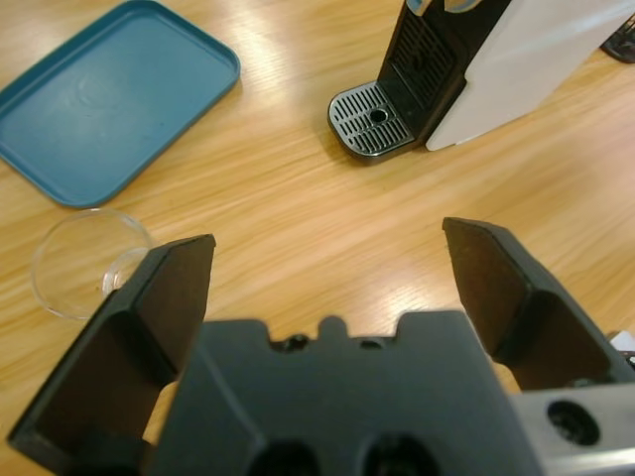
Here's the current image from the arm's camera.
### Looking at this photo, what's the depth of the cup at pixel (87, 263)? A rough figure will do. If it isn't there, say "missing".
around 261 mm

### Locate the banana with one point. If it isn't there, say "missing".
missing

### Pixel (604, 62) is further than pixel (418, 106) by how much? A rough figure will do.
around 147 mm

